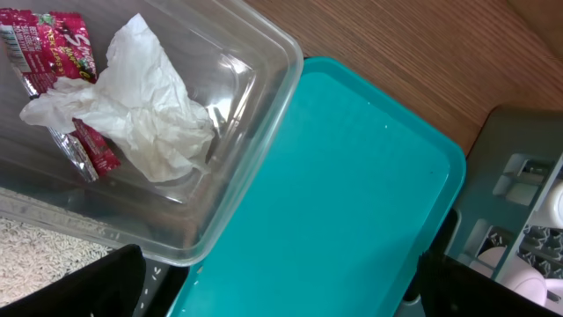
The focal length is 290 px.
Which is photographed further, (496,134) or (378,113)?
(496,134)

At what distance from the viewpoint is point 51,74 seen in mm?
215

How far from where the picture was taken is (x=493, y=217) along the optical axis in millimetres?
364

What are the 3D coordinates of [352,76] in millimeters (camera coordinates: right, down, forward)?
(78, -93, 319)

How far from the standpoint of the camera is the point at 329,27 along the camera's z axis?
1.044 feet

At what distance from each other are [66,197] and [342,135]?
0.291 m

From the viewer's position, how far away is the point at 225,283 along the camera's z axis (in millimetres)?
333

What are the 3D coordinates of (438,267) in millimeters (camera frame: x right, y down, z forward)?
(46, 32, 84)

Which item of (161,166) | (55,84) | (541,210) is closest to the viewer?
(55,84)

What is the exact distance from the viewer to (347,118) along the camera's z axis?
34.3 centimetres

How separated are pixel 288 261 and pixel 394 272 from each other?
0.565 ft

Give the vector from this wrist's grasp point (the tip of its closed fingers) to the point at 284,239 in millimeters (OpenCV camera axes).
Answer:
(3, 63, 252)

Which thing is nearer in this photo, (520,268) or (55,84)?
(55,84)

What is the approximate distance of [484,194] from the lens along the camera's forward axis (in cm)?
38.4

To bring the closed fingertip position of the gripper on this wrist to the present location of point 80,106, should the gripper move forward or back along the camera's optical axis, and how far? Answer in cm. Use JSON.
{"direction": "forward", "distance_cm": 11.5}

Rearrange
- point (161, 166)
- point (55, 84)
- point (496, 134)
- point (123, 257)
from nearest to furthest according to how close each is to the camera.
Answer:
point (123, 257), point (55, 84), point (161, 166), point (496, 134)

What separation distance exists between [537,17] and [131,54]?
52.5cm

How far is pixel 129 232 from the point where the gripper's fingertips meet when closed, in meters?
0.154

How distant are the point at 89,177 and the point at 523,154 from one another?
0.485 meters

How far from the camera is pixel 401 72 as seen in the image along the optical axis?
35.9 centimetres

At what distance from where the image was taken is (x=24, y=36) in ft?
0.695

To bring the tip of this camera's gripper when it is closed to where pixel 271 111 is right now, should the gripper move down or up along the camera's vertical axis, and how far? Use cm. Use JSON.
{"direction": "up", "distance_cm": 7.0}

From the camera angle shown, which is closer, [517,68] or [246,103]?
[246,103]

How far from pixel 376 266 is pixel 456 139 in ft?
0.711

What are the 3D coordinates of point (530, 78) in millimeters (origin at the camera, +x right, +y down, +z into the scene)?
(382, -124, 435)

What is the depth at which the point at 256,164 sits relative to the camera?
0.211m

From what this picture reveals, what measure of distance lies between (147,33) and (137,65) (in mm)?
30
